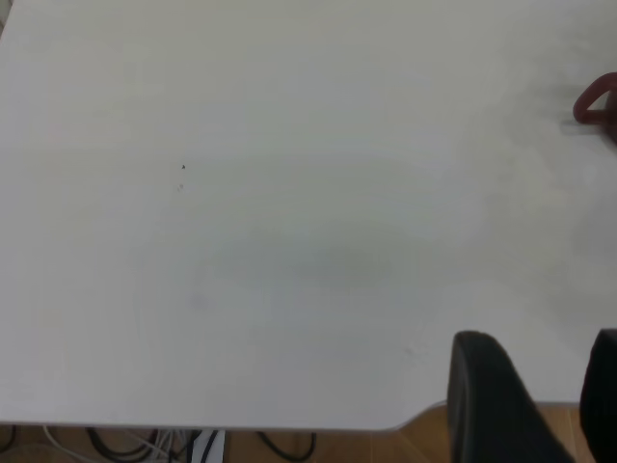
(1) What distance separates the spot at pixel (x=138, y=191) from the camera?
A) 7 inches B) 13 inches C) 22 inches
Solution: C) 22 inches
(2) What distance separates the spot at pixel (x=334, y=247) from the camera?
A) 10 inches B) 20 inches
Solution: B) 20 inches
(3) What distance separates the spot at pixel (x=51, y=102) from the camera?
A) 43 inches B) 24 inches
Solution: B) 24 inches
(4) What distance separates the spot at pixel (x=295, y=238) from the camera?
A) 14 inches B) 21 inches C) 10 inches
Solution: B) 21 inches
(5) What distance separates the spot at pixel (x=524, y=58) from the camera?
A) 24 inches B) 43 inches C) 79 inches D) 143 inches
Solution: A) 24 inches
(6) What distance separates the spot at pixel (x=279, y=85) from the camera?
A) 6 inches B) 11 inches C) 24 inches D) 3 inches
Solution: C) 24 inches
